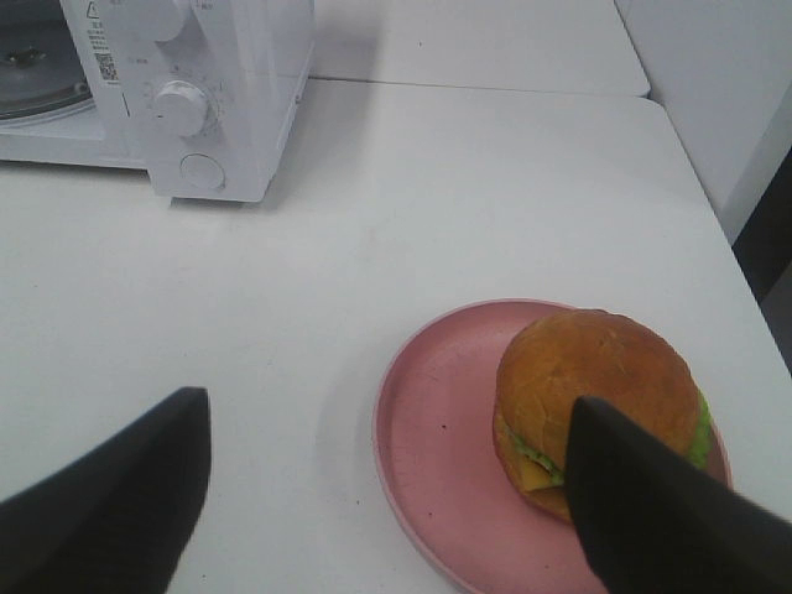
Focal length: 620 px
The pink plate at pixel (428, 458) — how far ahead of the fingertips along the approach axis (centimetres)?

Roughly 20.9 cm

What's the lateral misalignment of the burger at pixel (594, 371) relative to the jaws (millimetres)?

Right: 101 mm

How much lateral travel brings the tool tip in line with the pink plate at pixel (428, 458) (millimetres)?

Right: 24 mm

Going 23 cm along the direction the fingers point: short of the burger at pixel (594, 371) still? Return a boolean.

False

